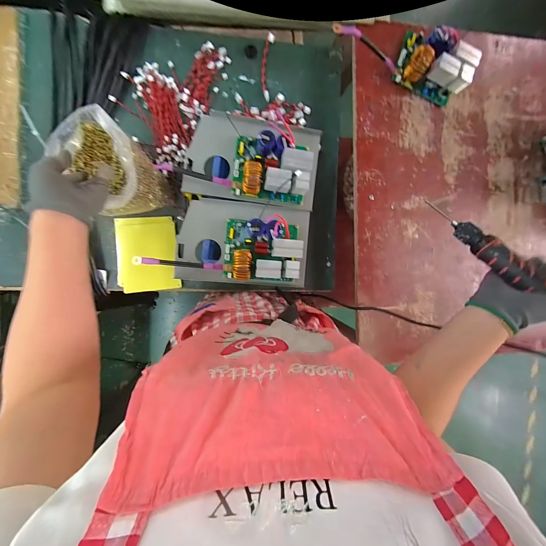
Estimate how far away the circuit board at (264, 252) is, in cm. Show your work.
Endpoints: (224, 248), (304, 248)
Actual span ~ 15.9 cm
Apparent span = 304 - 224 = 80 px
Focal length ~ 250 px
Depth = focal length * actual span / apparent span = 250 * 15.9 / 80 = 49.7 cm
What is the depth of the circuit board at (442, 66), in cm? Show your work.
Endpoints: (402, 43), (472, 81)
Actual span ~ 17.6 cm
Apparent span = sqrt((472 - 402)**2 + (81 - 43)**2) = 80 px
Depth = focal length * actual span / apparent span = 250 * 17.6 / 80 = 55.0 cm
